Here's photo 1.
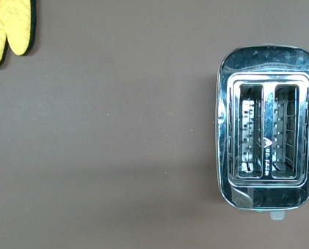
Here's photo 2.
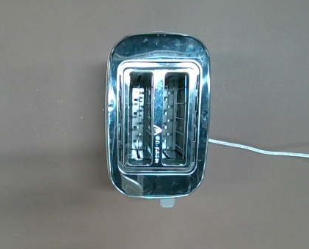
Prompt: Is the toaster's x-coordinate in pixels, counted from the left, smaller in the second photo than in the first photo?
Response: yes

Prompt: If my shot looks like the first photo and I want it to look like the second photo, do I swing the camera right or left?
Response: right

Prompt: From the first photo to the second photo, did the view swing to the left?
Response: no

